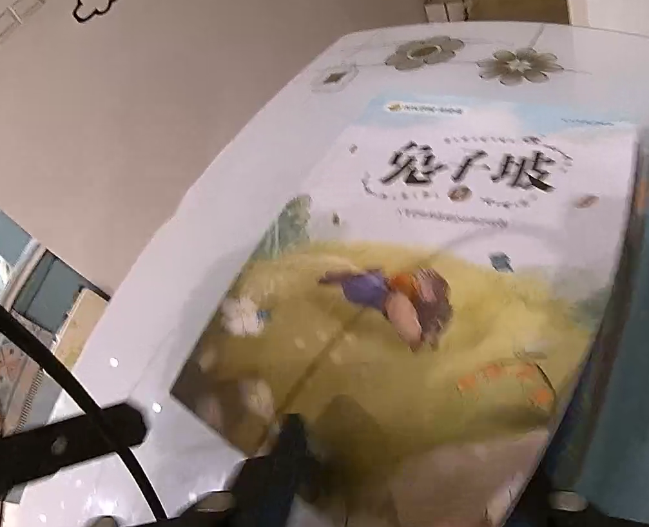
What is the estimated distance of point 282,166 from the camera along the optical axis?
1.112 feet

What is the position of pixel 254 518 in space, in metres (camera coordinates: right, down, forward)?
(-0.017, 0.054, 0.072)

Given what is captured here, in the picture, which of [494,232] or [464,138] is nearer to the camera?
[494,232]

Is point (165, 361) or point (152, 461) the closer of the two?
point (152, 461)

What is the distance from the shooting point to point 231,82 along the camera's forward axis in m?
1.259

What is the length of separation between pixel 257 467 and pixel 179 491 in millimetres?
144

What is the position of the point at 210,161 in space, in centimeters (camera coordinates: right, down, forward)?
(-39.3, -35.3, 129.3)

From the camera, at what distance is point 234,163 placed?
1.283 ft

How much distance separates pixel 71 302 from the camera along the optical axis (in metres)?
1.092

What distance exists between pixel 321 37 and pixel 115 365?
5.179 ft

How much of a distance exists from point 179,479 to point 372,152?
214mm

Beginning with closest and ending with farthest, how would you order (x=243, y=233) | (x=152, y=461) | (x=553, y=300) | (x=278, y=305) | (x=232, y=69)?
(x=553, y=300) → (x=278, y=305) → (x=152, y=461) → (x=243, y=233) → (x=232, y=69)

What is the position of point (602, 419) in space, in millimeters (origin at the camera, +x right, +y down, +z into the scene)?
(104, 56, 115)

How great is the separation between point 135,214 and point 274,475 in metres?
1.232

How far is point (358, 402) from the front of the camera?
12.7 cm

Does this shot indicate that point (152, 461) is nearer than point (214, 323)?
No

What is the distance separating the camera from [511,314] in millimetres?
120

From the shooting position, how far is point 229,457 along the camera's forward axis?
0.622ft

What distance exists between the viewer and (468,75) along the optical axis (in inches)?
12.43

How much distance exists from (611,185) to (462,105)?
101mm

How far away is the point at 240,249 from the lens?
0.292 metres

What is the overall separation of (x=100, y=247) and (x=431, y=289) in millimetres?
1203

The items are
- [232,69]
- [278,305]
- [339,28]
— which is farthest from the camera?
[339,28]
